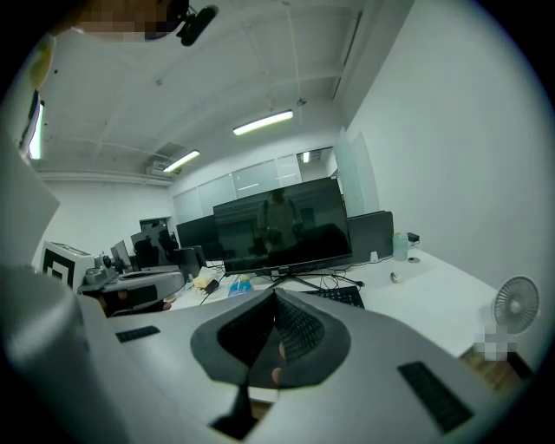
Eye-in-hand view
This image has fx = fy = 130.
Q1. Determine the additional camera distance of the spot at (x=167, y=179) over the spot at (x=316, y=132).
A1. 0.76 m

Q2. please estimate depth for the spot at (x=362, y=231)
A2. 0.59 m

Q3. camera to the spot at (x=202, y=197) distance pls
A3. 3.25 m

Q4. How far is the spot at (x=216, y=254) from where the picture was taken?
A4. 1.03 m

Q5. Along the viewing direction, how far away is the spot at (x=246, y=178)?
A5. 2.95 m

Q6. How far into the scene is the spot at (x=369, y=137), counting from the camera?
A6. 1.51 m

